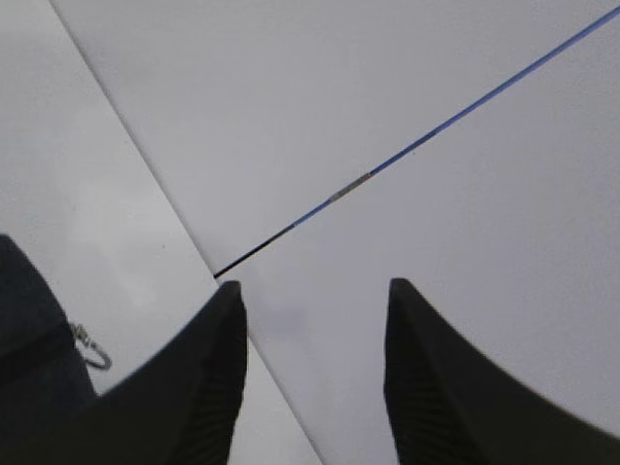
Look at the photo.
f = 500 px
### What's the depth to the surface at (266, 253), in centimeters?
49.2

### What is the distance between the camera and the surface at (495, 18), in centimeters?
34.2

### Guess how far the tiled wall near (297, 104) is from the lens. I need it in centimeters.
43.5

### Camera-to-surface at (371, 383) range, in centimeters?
46.9

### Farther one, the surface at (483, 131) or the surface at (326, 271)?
surface at (326, 271)

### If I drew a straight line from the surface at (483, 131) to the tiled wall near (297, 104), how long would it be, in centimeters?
15.9

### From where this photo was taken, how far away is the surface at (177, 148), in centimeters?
51.5

